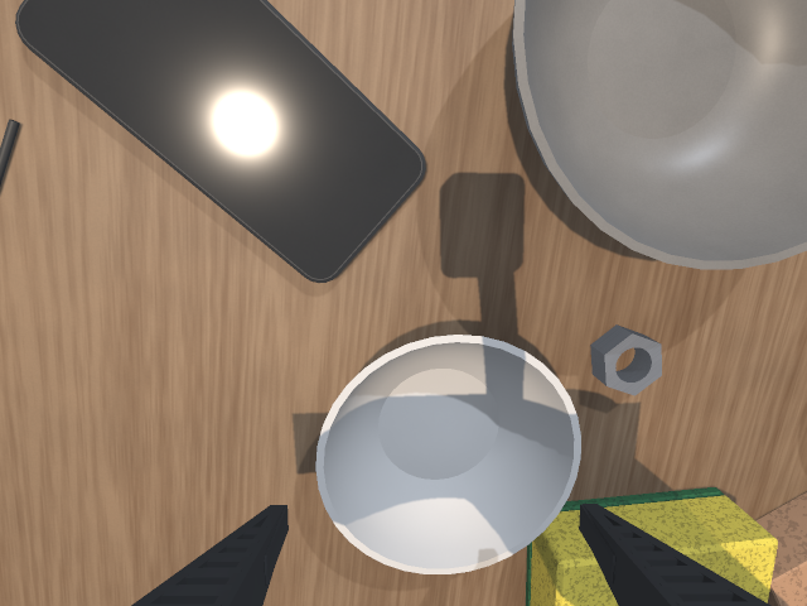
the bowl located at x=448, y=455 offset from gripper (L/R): right 1.1 cm
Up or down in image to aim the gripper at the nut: up
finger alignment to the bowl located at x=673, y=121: right 10.1 cm, then up 13.2 cm
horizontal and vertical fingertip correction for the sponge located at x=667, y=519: right 11.3 cm, then down 4.4 cm
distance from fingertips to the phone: 15.5 cm
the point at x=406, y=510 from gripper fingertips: 7.3 cm
